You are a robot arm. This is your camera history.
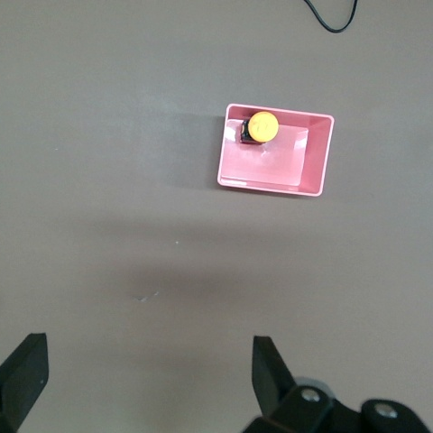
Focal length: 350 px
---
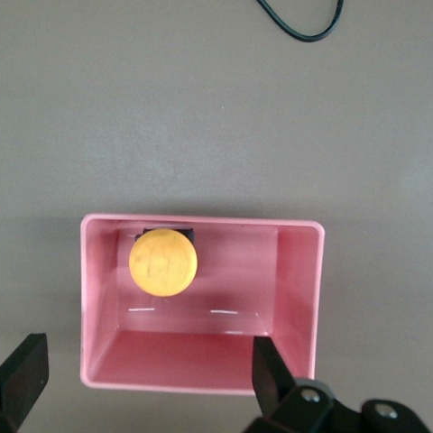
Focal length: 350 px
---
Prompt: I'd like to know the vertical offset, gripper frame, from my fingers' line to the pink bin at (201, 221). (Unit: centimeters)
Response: Up by 5.2 cm

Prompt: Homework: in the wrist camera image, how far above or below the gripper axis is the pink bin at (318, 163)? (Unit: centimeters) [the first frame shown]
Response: Up by 9.7 cm

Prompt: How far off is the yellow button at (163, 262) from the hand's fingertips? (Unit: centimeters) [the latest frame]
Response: 4.7 cm

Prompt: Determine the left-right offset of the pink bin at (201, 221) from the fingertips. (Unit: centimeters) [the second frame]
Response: Right by 2.6 cm

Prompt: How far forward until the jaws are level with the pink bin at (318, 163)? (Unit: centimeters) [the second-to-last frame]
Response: 33.5 cm

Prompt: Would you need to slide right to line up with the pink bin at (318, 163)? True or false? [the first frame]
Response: True

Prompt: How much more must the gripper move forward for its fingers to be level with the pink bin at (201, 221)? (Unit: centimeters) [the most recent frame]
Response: 5.0 cm

